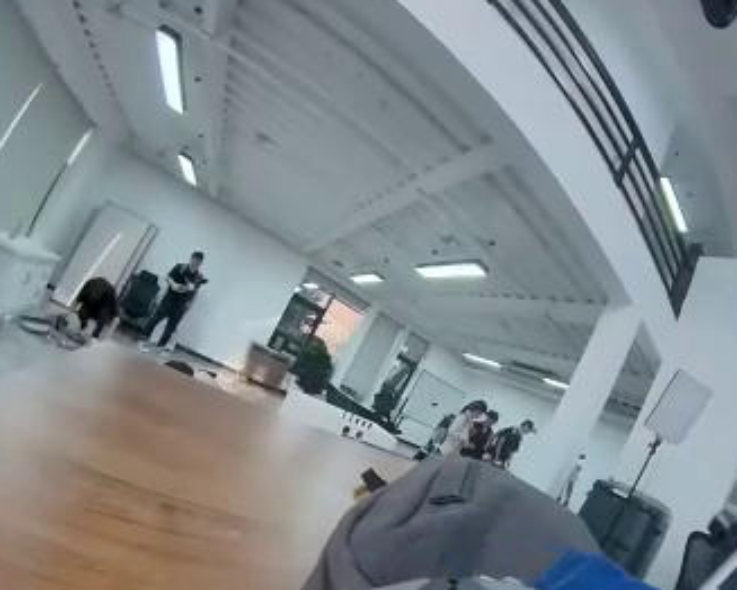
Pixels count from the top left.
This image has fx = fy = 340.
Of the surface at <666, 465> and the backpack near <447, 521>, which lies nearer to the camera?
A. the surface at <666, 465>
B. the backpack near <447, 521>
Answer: B
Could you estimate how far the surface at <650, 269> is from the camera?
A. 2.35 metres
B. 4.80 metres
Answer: A
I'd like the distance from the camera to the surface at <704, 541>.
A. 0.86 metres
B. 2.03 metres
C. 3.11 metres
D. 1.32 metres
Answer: A
